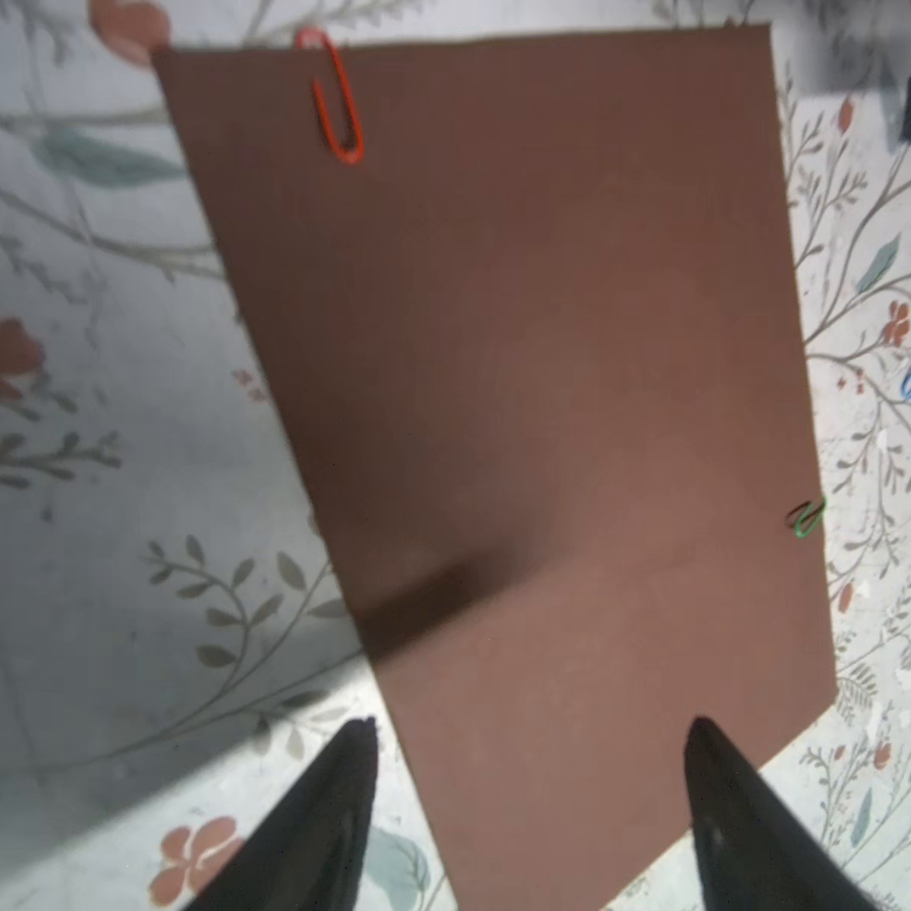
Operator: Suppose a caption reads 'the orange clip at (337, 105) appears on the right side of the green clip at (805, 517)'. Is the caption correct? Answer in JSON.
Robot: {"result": "no"}
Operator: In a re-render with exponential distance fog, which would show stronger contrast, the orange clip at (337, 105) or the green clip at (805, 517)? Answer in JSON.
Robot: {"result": "the orange clip"}
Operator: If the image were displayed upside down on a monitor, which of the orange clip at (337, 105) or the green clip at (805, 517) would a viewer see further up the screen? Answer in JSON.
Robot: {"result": "the green clip"}
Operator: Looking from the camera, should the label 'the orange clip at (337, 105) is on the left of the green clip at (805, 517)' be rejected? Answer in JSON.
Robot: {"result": "no"}
